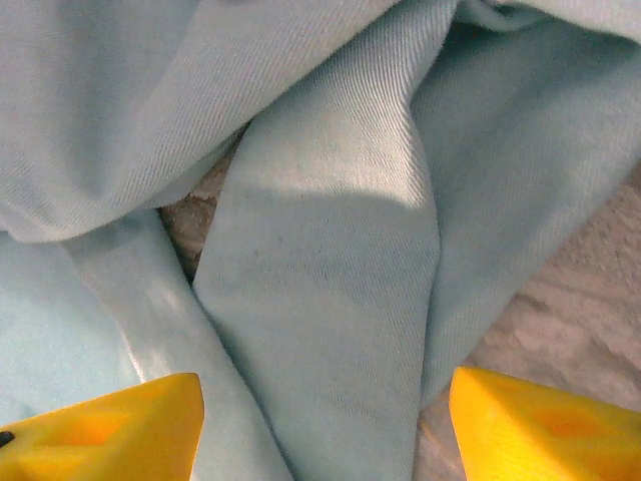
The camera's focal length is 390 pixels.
Can you tell how far the spot at pixel (472, 78) is from the camera? Reply in plain English.
0.15 m.

Roughly how much farther back than the spot at pixel (377, 100) is the spot at pixel (356, 242)? Reply in plain English.
That's about 0.03 m.

Find the distance between the spot at pixel (377, 100) and the spot at pixel (562, 266). Reply in plain English.
I get 0.09 m.

So how far is the spot at pixel (212, 110) from the spot at pixel (398, 59)? Reply in plain English.
About 0.06 m.

Depth estimate for the spot at pixel (398, 59), please. Reply in plain English.
0.11 m or so.

